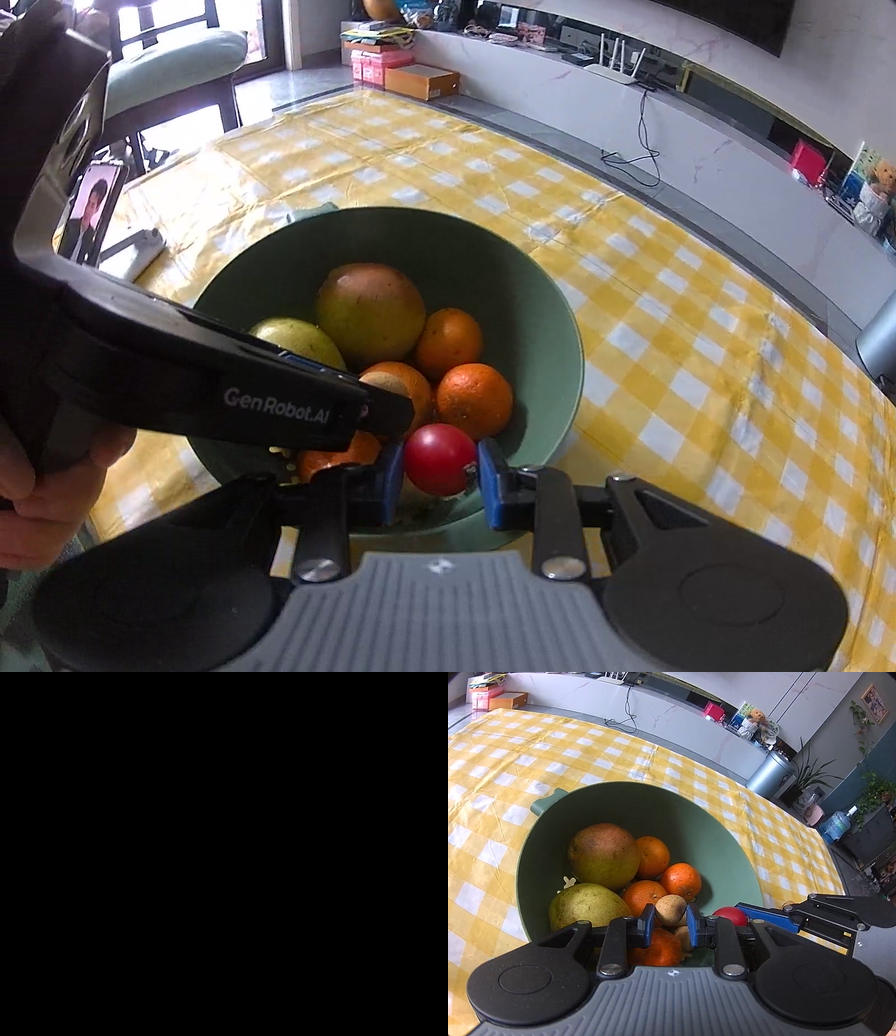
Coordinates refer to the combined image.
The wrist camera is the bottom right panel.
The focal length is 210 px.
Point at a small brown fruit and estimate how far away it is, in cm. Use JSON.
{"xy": [671, 910], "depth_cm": 14.7}
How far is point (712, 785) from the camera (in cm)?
43.6
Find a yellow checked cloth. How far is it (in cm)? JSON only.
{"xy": [531, 755], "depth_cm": 25.9}
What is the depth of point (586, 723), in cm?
38.1
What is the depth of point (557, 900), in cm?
12.9
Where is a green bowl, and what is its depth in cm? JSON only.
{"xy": [700, 829], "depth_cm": 22.1}
